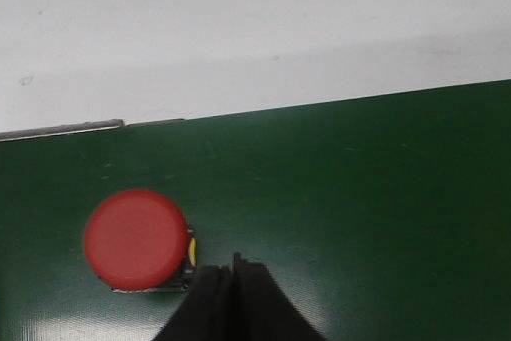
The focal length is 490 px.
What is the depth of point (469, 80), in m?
0.365
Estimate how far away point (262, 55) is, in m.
0.365
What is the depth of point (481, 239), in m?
0.260
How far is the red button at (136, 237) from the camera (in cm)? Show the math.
True size: about 3.8 cm
Opposite edges: (98, 276), (172, 202)
Apparent size = sqrt((172 - 98)^2 + (276 - 202)^2) = 105 px
Depth = focal length * true size / apparent size = 490 * 3.8 / 105 = 17.7 cm
